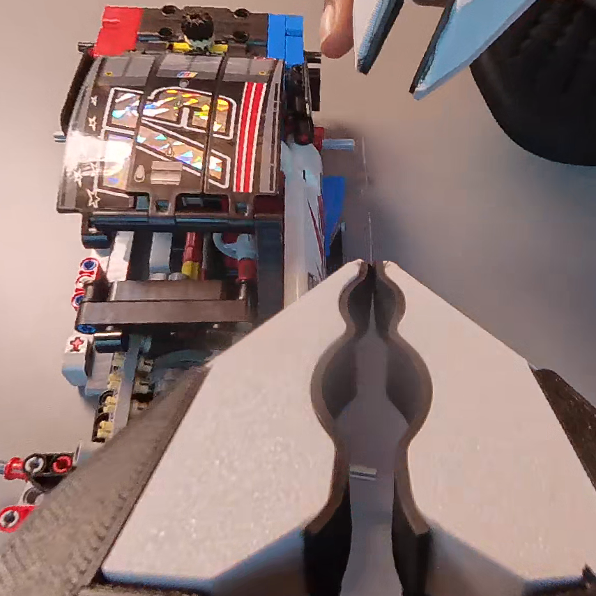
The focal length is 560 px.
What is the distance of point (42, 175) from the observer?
0.285 m

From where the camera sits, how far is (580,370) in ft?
0.731

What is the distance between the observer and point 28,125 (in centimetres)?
30.2

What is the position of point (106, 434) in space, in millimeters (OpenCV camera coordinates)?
(-57, 43, 184)

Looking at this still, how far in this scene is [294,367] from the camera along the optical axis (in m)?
0.097

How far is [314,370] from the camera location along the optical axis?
0.315 feet

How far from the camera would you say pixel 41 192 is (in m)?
0.279

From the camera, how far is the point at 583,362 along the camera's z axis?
0.225 metres

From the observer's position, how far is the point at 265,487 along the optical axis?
0.075 meters

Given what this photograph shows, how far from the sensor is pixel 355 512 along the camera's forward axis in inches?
7.80
